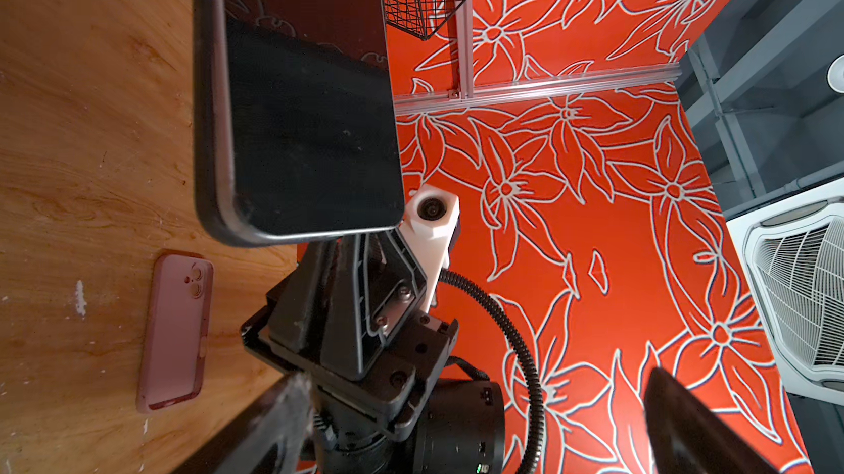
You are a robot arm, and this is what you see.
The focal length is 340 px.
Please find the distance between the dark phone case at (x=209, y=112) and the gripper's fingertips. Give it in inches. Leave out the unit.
3.9

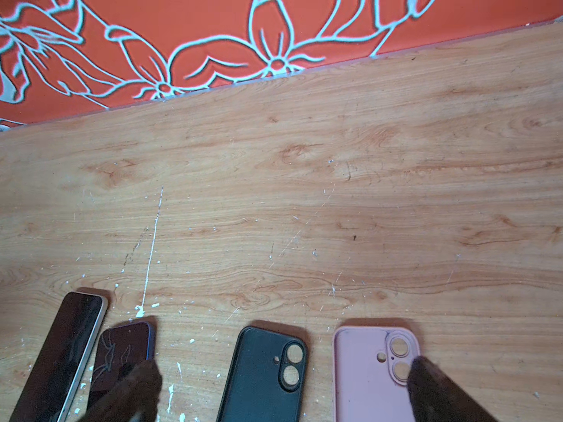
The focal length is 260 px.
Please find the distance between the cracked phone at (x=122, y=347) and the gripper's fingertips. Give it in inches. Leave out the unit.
11.1

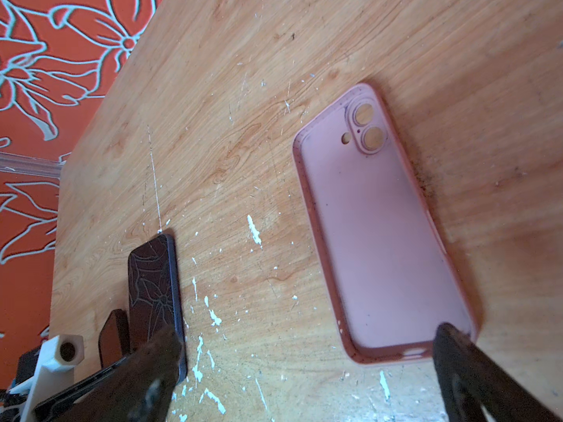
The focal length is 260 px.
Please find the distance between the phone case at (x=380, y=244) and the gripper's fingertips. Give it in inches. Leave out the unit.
3.1

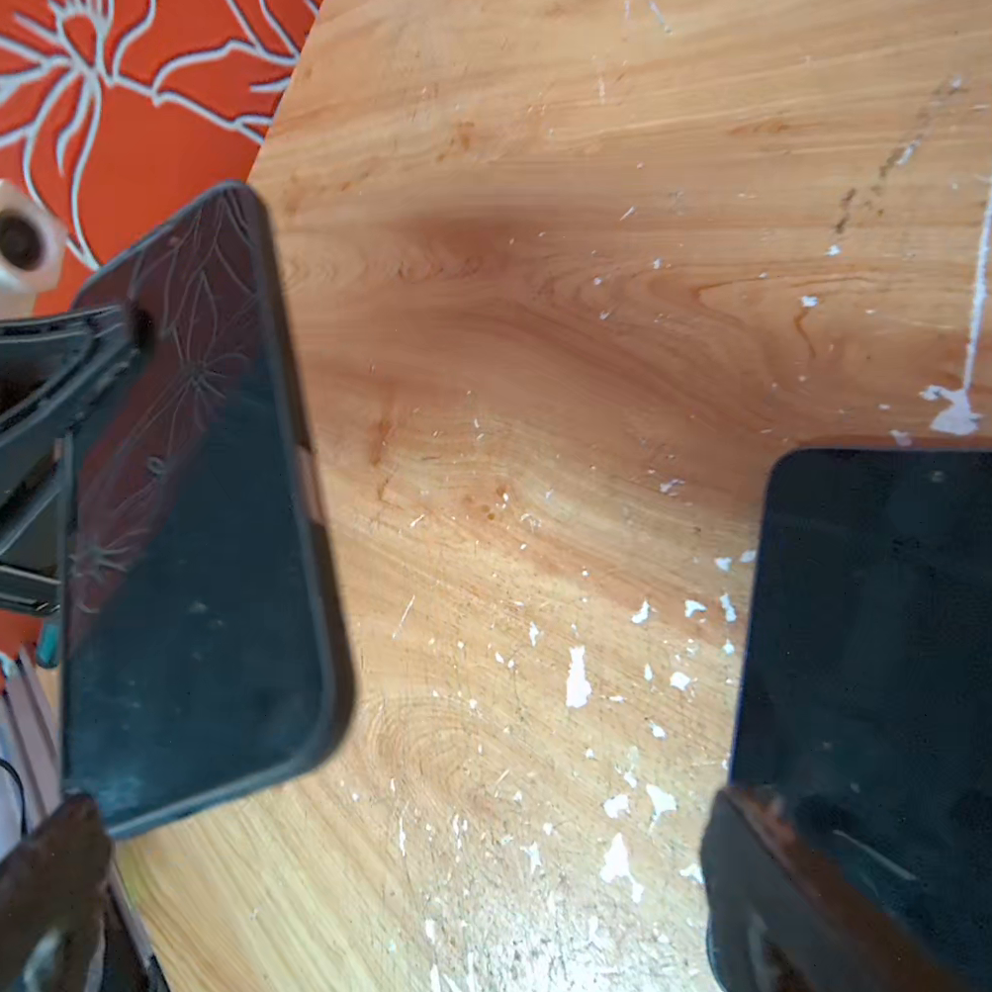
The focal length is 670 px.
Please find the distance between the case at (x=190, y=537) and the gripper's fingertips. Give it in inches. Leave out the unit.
3.2

